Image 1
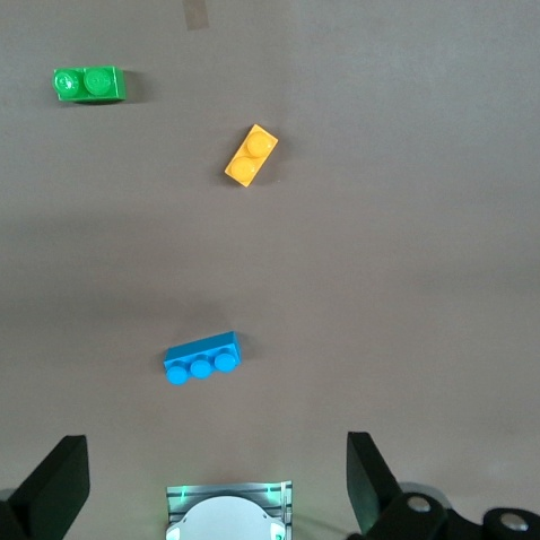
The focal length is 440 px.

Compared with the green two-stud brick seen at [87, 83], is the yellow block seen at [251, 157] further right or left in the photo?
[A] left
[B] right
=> [B]
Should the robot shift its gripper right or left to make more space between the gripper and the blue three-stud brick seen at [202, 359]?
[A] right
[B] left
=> [A]
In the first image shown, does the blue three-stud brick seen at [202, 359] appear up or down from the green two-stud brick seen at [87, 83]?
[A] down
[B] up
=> [A]
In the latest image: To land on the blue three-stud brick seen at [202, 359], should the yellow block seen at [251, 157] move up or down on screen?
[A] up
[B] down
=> [B]
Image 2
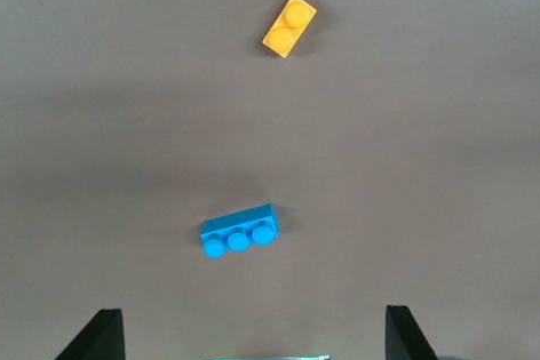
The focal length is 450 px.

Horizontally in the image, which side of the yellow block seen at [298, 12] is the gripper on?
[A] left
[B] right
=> [A]
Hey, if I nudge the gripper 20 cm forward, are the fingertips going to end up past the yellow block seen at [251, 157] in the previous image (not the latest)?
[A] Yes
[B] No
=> [B]
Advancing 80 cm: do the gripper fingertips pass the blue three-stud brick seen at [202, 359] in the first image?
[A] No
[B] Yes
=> [B]
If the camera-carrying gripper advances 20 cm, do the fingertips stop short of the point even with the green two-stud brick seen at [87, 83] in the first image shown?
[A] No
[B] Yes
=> [B]
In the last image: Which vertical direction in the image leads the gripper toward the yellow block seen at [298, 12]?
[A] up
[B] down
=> [A]
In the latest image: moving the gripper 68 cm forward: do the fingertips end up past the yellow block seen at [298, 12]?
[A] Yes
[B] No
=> [A]
